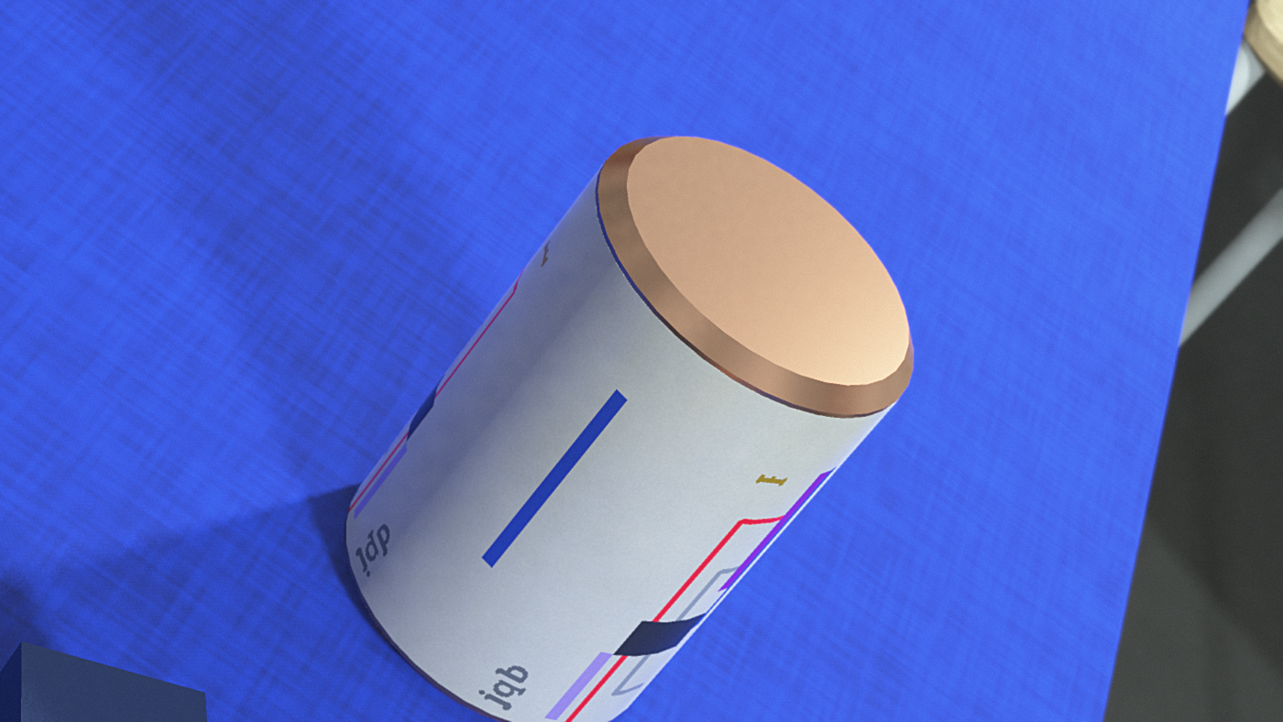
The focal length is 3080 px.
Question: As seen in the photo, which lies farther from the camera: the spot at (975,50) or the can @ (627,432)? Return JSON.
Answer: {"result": "spot at (975,50)"}

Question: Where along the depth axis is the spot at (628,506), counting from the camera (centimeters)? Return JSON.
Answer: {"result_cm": 59.4}

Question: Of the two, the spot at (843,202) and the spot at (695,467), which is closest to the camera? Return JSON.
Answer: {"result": "spot at (695,467)"}

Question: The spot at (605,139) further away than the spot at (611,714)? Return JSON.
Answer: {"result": true}

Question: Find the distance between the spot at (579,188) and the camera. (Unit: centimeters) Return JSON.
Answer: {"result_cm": 79.7}

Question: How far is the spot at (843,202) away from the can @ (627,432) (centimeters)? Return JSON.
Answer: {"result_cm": 29.5}

